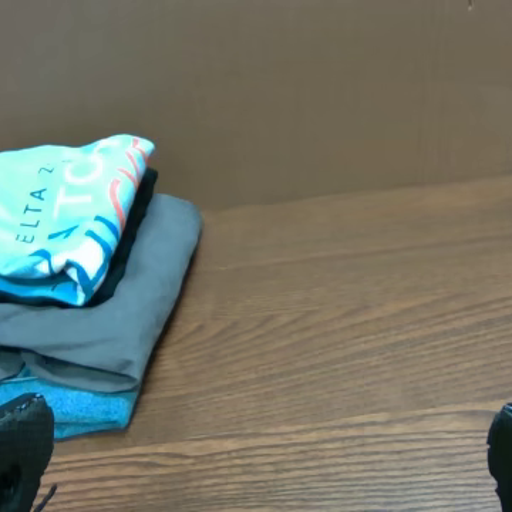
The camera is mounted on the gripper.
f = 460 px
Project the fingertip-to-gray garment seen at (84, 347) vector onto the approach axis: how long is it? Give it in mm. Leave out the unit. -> 180
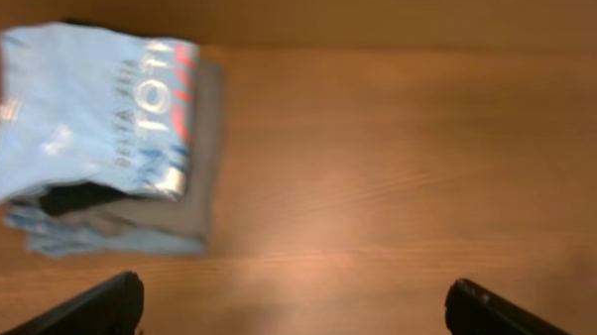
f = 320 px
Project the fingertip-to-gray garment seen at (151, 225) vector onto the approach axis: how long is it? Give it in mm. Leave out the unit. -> 277
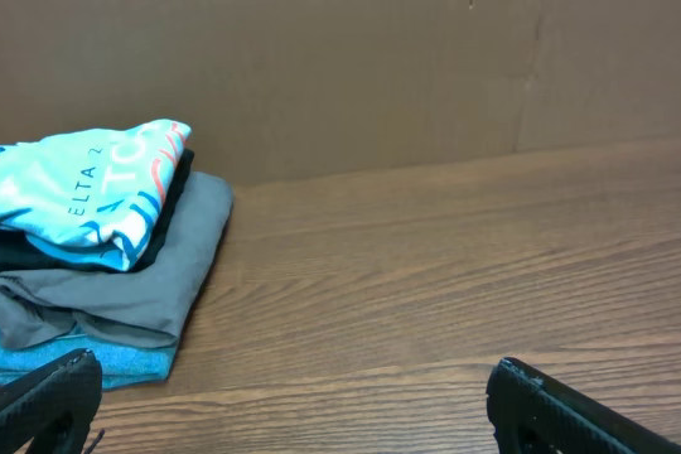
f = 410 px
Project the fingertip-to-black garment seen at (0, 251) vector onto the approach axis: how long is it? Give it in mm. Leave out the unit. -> 207
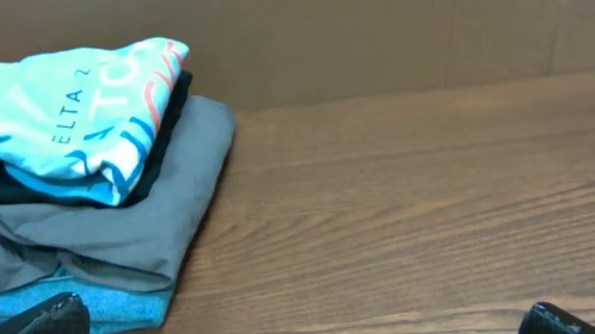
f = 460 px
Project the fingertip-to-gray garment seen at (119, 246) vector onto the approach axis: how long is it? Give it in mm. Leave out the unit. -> 181
